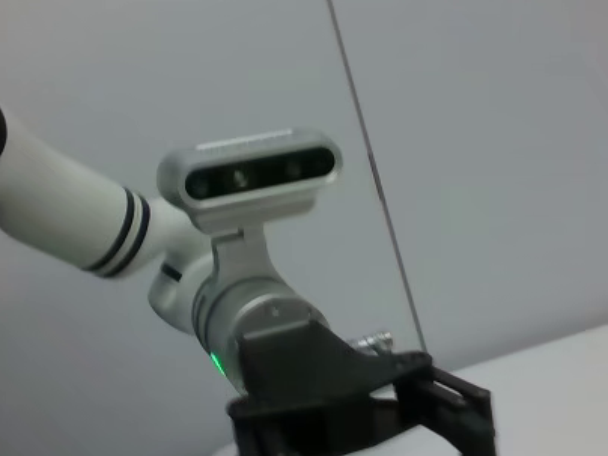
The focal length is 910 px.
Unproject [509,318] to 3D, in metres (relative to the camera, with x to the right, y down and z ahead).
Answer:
(0.203, 0.089, 0.904)

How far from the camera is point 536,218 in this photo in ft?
2.915

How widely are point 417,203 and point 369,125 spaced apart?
0.089m

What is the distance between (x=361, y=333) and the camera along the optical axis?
0.894 metres

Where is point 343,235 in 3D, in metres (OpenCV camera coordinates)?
(0.039, 0.007, 0.877)

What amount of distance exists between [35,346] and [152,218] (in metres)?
0.339

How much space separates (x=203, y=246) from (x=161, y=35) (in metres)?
0.307

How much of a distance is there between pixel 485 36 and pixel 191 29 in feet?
0.898

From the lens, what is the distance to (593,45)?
86.3cm

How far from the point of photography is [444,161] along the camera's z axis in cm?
87.2

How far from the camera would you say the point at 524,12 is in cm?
85.3

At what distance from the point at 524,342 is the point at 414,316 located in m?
0.114

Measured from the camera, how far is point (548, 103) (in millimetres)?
869

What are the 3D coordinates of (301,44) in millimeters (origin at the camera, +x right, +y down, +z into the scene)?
(-2, -171, 844)

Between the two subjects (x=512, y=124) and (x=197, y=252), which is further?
(x=512, y=124)

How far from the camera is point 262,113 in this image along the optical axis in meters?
0.852

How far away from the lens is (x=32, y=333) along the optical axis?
860 mm

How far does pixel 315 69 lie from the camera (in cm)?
84.9

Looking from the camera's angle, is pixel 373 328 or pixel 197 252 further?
pixel 373 328

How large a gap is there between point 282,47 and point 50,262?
0.963 ft
